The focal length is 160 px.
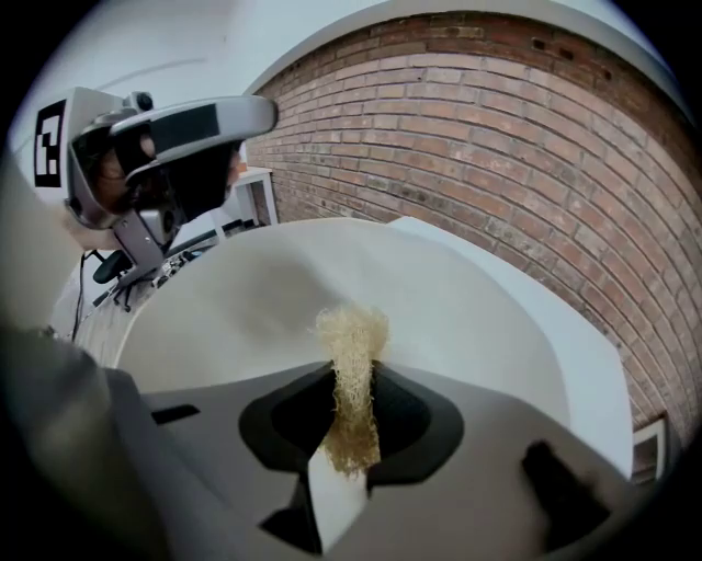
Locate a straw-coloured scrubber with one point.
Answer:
[351,327]

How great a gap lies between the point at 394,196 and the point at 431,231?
0.29 m

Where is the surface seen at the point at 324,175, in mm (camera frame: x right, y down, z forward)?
(-160, -582, 833)

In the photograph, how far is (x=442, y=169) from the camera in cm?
44.1

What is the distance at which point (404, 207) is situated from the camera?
614mm

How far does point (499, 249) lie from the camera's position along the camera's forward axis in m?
0.43

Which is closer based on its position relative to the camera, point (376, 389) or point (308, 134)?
point (376, 389)

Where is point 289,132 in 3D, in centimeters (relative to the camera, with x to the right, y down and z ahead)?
(-41.8, -97.0, 83.4)

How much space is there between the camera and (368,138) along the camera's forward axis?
553mm

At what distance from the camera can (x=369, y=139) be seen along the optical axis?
55.3 centimetres

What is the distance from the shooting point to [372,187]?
0.67 meters

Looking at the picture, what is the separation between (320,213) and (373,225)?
940 mm

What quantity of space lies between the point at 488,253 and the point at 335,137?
2.659ft

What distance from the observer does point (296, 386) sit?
0.07 m

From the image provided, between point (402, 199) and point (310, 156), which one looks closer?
point (402, 199)

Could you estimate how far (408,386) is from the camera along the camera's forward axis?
69 mm

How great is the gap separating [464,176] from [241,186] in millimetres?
2246

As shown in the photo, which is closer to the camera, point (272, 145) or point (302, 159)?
point (302, 159)
